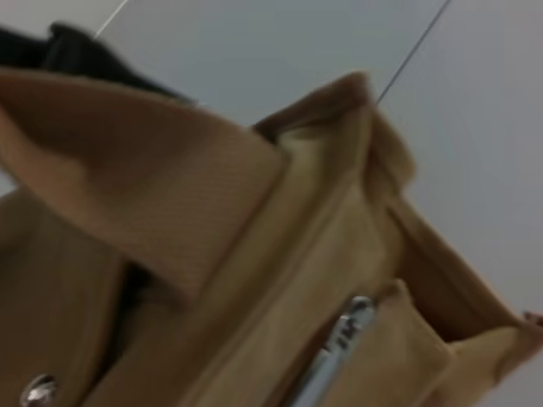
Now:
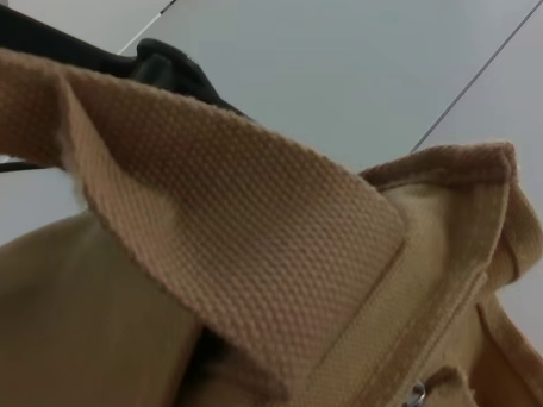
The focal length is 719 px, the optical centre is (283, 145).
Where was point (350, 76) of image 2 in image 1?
[313, 40]
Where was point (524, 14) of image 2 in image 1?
out of view
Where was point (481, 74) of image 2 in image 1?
[437, 23]
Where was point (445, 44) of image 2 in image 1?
out of view
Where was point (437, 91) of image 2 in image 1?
[397, 44]
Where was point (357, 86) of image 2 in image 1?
[321, 48]
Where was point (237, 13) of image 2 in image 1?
out of view
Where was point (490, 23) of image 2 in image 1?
out of view
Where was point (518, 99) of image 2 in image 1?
[473, 43]
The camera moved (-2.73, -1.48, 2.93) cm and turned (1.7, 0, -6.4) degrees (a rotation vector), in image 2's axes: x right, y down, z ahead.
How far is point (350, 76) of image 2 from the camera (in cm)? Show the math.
In image 1: (313, 40)
Lens distortion: small
Corrected for the turn = (313, 40) rotated by (-1.7, 0, 6.4) degrees = (323, 66)
Disparity in x = 323 - 350 = -27 px
Pixels from centre = 323 - 283 = 40 px
Depth = (focal length * move right - pixels from centre * move ahead) / disparity = (719 * (-2.73) - 40 * 2.93) / (-27) = (-1962.87 - 117.2) / (-27) = -2080.07 / (-27) = 77.0 cm
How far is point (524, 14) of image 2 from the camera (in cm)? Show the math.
In image 1: out of view, so can't triangulate
Depth by eye ~ 76.2 cm
